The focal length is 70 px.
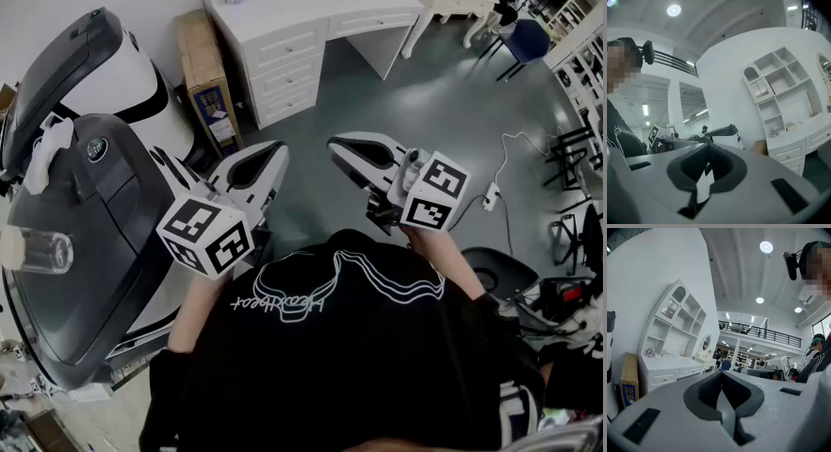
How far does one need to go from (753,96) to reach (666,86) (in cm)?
210.3

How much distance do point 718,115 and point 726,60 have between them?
4.576 ft

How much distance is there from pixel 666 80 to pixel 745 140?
6.979ft

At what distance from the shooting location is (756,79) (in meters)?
0.90

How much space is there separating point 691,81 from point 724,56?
1.15 metres

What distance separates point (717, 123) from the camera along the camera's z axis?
5.226 feet

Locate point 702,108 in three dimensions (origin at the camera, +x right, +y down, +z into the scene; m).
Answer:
(-1.031, -0.176, 3.959)

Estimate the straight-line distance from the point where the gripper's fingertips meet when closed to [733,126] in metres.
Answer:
0.93

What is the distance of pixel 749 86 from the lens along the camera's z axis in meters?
0.96

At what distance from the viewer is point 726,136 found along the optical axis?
0.82 m

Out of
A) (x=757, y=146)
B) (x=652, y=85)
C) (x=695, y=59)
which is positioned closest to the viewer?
(x=757, y=146)

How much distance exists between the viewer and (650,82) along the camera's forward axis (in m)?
1.08

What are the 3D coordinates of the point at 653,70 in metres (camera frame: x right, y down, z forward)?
(-1.368, -0.922, 0.868)

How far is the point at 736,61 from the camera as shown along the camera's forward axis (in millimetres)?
1285

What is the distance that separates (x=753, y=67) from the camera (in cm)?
90.3

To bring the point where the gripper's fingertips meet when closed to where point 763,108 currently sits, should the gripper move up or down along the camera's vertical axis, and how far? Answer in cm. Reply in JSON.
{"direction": "up", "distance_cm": 11.3}

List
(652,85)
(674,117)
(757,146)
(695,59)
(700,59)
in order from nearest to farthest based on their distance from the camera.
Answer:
1. (757,146)
2. (674,117)
3. (652,85)
4. (700,59)
5. (695,59)

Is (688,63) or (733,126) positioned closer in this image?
(733,126)

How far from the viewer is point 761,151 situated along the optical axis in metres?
0.67

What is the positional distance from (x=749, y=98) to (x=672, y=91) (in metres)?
1.50

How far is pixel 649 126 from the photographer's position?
3173 millimetres

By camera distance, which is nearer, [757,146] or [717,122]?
[757,146]

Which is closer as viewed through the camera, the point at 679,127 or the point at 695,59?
the point at 679,127

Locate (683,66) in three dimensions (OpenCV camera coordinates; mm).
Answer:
(-1224, -1633, 1860)

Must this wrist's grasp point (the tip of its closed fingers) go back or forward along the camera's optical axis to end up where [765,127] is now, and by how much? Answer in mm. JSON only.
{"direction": "forward", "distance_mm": 739}

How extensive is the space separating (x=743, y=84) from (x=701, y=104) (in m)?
2.58

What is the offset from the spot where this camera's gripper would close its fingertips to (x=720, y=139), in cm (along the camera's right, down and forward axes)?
(4.2, 30.1, 71.9)
